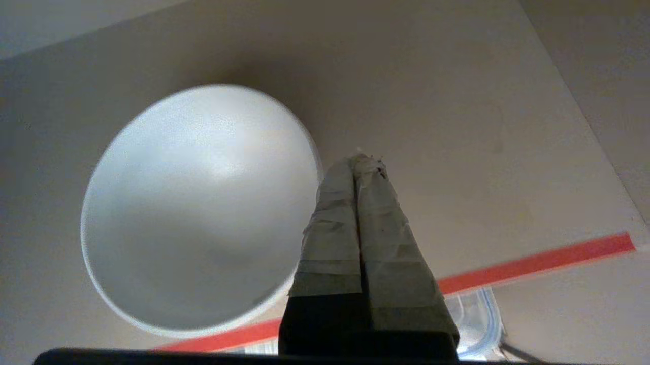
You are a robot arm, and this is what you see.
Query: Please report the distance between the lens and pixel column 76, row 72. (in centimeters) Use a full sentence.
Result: Pixel column 76, row 72 is at a depth of 27.9 centimeters.
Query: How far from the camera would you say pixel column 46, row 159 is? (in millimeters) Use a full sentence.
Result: The z-distance from the camera to pixel column 46, row 159 is 256 millimeters.
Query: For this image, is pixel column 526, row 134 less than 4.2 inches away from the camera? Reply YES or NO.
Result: NO.
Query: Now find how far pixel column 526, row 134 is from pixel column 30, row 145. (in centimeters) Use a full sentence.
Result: As the crow flies, pixel column 30, row 145 to pixel column 526, row 134 is 37.1 centimeters.
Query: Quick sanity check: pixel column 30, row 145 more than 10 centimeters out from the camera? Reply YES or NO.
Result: YES.
